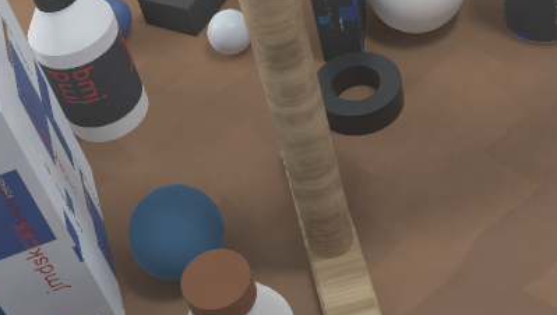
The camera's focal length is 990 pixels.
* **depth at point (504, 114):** 0.63 m
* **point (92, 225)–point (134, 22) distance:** 0.23 m
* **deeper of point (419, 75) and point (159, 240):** point (419, 75)
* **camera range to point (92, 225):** 0.58 m
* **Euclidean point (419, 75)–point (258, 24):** 0.25 m
